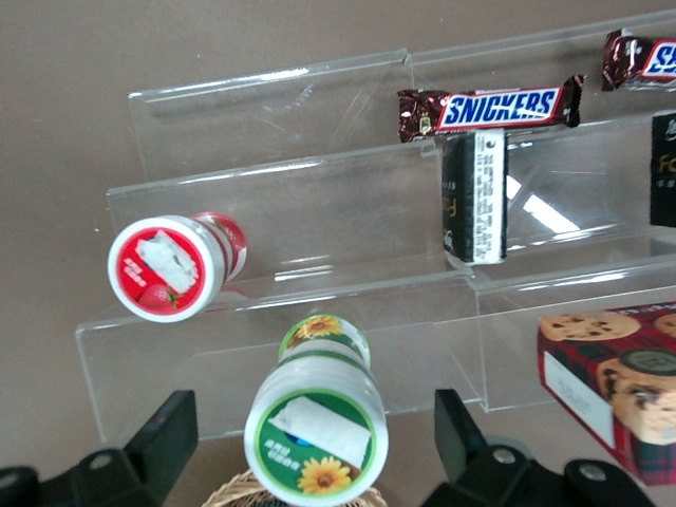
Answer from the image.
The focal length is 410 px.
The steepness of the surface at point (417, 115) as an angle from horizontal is 20°.
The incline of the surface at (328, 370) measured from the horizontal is 84°.
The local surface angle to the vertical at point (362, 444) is 87°.
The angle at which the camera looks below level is 82°.
